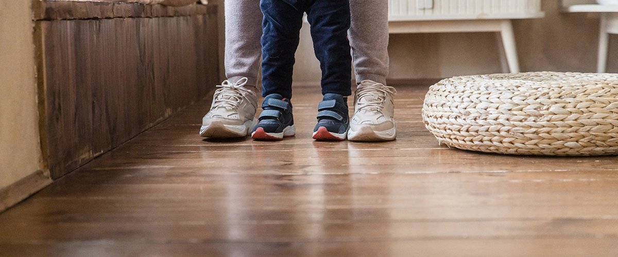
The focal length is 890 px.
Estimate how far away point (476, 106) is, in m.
1.845
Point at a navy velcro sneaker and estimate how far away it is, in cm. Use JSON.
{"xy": [331, 118], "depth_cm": 206.7}
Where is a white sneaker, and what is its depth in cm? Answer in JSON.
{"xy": [373, 113], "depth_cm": 204.3}
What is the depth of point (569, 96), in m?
1.787
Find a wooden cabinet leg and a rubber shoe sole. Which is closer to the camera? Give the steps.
Wooden cabinet leg: pixel (602, 44), depth: about 322.0 cm
Rubber shoe sole: pixel (226, 129), depth: about 206.8 cm
Compare the depths: 206.8 < 322.0
Closer to the camera: rubber shoe sole
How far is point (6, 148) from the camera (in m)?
1.584
